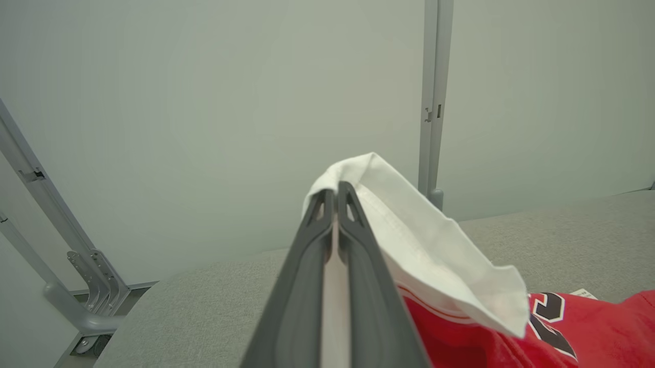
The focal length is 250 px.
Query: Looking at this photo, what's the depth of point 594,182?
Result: roughly 82.4 centimeters
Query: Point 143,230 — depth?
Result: roughly 65.9 centimeters
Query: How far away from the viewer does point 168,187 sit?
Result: roughly 61.4 centimeters
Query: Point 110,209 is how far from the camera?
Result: roughly 62.1 centimeters
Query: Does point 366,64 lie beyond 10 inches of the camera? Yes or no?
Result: yes
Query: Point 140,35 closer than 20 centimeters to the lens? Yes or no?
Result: no
